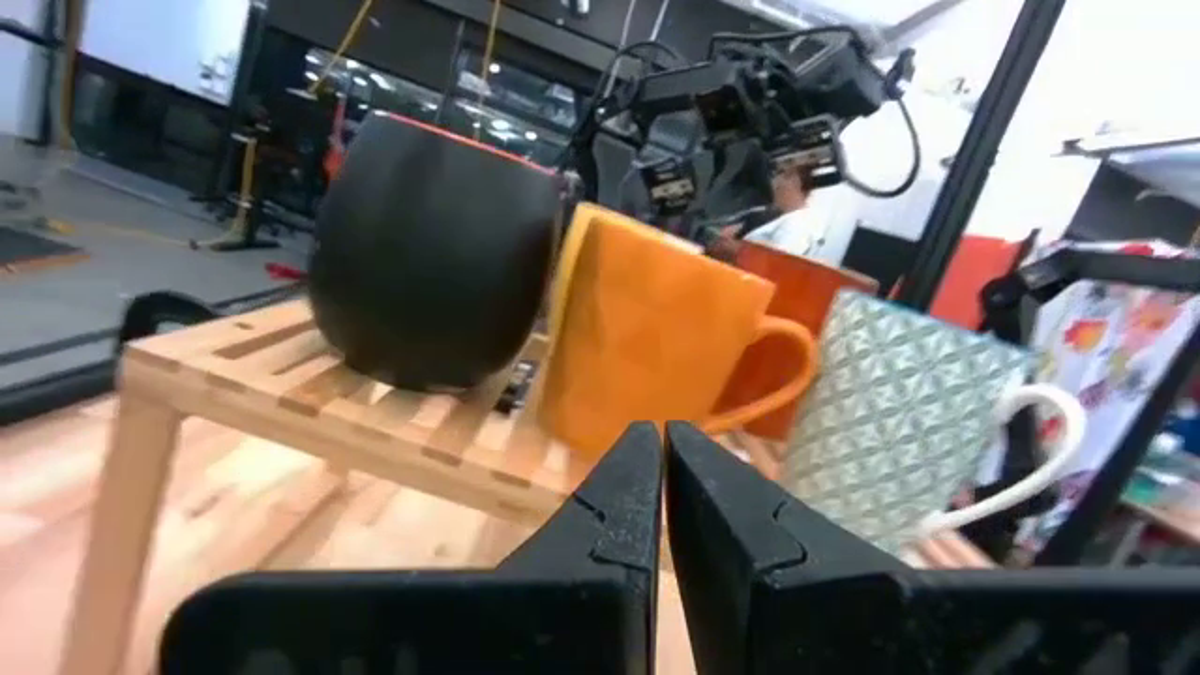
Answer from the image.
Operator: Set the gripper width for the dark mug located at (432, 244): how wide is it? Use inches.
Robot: 3.9 in
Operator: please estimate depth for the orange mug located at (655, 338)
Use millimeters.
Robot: 247 mm
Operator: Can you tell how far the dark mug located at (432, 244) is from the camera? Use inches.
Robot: 9.4 in
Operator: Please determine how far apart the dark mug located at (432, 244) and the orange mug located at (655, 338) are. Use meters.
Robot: 0.096 m
